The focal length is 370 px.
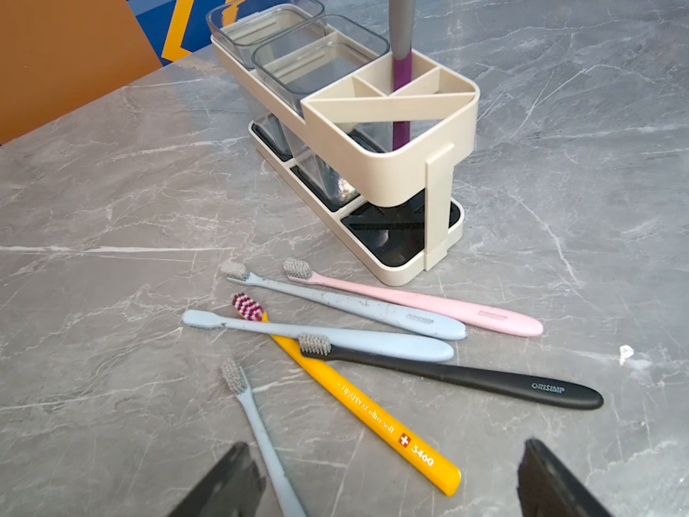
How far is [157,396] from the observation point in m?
0.26

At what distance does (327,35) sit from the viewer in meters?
0.28

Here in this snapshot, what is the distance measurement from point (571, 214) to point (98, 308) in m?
0.37

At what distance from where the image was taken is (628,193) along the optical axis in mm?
272

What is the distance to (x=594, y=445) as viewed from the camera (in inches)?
7.47

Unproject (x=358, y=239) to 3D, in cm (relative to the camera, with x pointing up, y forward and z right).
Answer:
(1.4, 28.1, 1.2)

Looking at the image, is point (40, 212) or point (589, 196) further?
point (40, 212)

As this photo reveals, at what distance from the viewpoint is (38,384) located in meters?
0.28

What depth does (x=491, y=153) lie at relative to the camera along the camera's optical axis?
12.65 inches

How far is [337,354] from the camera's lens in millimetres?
238

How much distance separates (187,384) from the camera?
25.9 cm

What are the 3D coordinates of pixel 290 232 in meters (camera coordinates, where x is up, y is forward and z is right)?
(0.020, 0.314, -0.043)

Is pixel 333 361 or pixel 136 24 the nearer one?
pixel 333 361

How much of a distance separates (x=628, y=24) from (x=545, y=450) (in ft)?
1.73

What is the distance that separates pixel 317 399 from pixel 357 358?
0.111 ft

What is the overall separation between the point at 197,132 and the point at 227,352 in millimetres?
250

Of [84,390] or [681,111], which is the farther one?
[681,111]
